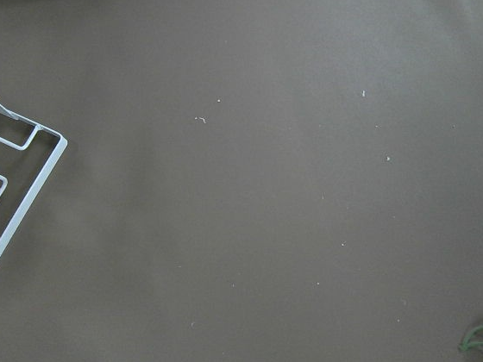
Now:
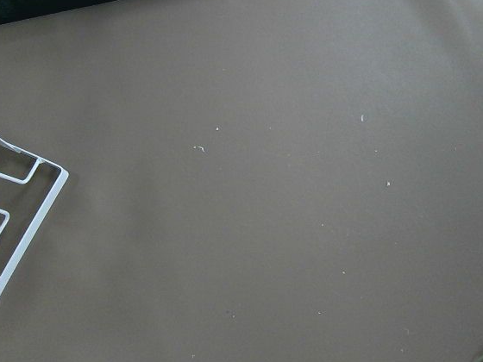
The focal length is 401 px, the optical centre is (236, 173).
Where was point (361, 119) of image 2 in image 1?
[363, 94]
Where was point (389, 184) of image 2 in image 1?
[388, 159]
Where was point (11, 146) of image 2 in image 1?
[9, 112]
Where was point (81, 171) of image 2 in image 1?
[81, 139]
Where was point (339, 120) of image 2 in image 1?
[340, 94]
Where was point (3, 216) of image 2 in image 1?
[1, 182]
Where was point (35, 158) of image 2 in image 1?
[34, 125]
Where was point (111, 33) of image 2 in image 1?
[112, 1]
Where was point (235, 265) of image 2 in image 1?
[235, 235]
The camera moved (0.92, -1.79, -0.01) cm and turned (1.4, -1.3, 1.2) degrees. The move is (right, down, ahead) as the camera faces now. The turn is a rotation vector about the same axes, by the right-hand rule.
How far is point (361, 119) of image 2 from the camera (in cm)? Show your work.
Match in image 1: (363, 94)
Lens distortion: small
Without the rotation = (363, 94) rotated by (-1.4, 1.3, -1.2) degrees = (371, 101)
Shift in y = 101 − 119 = -18 px
Pixels from centre = 101 − 173 = -72 px
Depth = (focal length × move down − pixels from centre × move ahead) / shift = (401 × (-1.79) − (-72) × (-0.01)) / (-18) = (-717.79 − 0.72) / (-18) = -718.51 / (-18) = 39.9 cm
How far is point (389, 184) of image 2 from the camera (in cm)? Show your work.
Match in image 1: (388, 159)
Lens distortion: small
Without the rotation = (388, 159) rotated by (-1.4, 1.3, -1.2) degrees = (398, 165)
Shift in y = 165 − 184 = -19 px
Pixels from centre = 165 − 173 = -8 px
Depth = (focal length × move down − pixels from centre × move ahead) / shift = (401 × (-1.79) − (-8) × (-0.01)) / (-19) = (-717.79 − 0.08) / (-19) = -717.87 / (-19) = 37.8 cm
